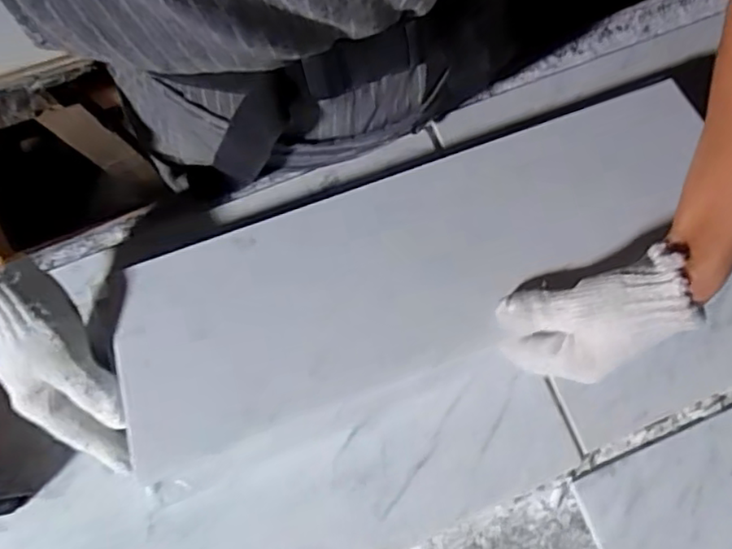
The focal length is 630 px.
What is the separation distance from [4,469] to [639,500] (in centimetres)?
47.1

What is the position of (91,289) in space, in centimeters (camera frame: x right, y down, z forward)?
(-21.3, 1.1, 53.1)

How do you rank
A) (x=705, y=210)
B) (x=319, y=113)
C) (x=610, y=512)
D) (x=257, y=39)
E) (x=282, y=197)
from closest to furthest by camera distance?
(x=257, y=39)
(x=705, y=210)
(x=319, y=113)
(x=610, y=512)
(x=282, y=197)

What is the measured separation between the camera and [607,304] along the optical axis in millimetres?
361

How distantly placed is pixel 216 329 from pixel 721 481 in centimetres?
39.1

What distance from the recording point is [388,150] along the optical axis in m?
0.546

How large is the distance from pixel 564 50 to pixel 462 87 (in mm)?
183

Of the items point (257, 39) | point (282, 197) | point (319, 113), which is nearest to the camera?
point (257, 39)

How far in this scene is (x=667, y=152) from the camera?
1.497 feet

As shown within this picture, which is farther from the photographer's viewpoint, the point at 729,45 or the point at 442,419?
the point at 442,419

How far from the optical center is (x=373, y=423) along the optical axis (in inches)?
18.94

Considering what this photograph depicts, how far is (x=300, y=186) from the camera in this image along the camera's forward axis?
1.795 feet

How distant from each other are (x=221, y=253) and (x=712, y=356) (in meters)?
0.393

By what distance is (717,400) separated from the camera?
1.580ft

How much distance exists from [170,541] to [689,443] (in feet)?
1.295

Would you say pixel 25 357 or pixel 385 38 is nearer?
pixel 385 38

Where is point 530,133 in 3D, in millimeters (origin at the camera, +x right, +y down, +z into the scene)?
(129, -110, 479)

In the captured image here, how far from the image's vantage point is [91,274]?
540mm

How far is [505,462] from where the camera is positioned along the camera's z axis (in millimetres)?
484

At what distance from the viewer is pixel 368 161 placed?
1.786ft

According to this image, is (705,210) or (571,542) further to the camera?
(571,542)

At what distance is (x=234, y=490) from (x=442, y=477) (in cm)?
15.4

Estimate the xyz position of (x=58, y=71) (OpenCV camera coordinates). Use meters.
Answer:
(-0.351, -0.237, 0.776)
